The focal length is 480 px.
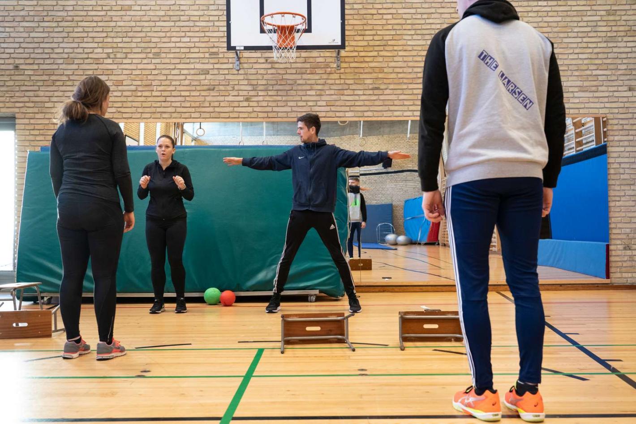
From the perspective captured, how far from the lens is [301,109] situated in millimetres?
6117

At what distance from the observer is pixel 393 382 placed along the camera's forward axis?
7.58 ft

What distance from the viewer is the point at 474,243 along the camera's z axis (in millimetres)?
1722

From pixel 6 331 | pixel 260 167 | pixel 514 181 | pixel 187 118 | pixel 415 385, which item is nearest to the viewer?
pixel 514 181

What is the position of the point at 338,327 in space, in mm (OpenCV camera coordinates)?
(136, 755, 3156)

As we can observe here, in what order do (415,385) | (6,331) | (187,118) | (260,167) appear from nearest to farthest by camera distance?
(415,385) < (6,331) < (260,167) < (187,118)

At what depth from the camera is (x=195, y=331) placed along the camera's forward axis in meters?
3.55

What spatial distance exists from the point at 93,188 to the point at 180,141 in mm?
5614

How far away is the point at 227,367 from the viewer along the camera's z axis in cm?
260

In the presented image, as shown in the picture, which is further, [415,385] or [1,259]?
[1,259]

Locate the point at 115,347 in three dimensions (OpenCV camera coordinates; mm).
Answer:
(-1196, 798, 2852)

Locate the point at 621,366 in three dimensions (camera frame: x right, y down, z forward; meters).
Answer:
(1.60, 0.81, 2.54)

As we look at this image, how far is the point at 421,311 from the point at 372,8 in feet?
14.7

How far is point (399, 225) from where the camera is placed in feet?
54.1

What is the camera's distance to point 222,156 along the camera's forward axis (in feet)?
16.4

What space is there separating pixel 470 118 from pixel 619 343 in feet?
7.37

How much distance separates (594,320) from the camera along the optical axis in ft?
12.6

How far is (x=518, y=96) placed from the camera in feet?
5.57

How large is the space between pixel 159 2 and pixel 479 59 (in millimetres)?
5612

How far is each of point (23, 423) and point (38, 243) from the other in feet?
11.7

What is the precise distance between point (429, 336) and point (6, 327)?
2.90 metres

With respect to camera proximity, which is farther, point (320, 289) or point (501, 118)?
point (320, 289)

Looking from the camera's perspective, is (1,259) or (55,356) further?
(1,259)
